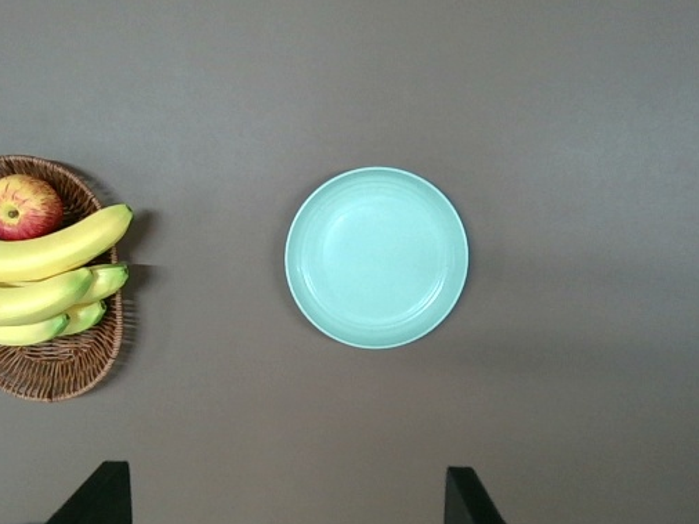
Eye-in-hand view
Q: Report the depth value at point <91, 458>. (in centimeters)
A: Approx. 63.9 cm.
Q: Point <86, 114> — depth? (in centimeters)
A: Approx. 58.3 cm.
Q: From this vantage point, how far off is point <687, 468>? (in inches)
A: Approx. 25.4 in.
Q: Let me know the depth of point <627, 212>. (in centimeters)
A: Approx. 60.6 cm.
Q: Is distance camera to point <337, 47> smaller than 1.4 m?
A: Yes.
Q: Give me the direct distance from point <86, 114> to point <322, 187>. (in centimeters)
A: Approx. 27.4 cm.
